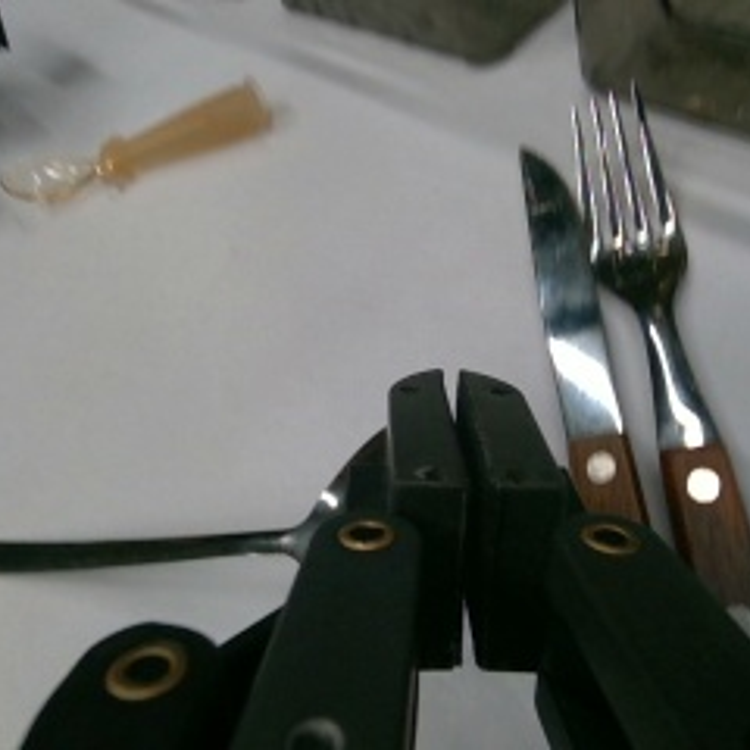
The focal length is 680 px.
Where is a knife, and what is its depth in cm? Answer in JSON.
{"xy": [604, 476], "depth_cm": 14.1}
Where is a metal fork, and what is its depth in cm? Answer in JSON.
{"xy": [635, 254], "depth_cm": 17.7}
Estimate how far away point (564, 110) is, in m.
0.219
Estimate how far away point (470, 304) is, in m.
0.189
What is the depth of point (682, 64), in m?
0.182
